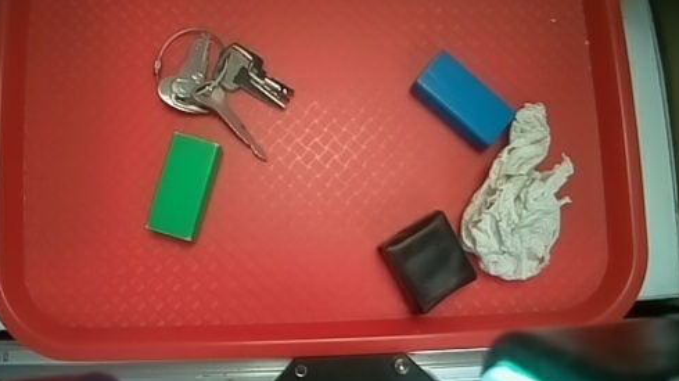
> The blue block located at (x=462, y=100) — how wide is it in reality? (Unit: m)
0.036m.
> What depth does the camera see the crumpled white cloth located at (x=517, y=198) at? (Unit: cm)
30.1cm.
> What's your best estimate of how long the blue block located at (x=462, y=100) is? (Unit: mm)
66mm.
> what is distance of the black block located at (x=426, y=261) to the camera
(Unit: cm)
28.8cm.
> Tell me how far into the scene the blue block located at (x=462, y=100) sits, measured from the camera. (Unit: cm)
30.1cm.
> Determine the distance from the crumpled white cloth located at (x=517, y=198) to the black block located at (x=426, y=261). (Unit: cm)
7.7cm.
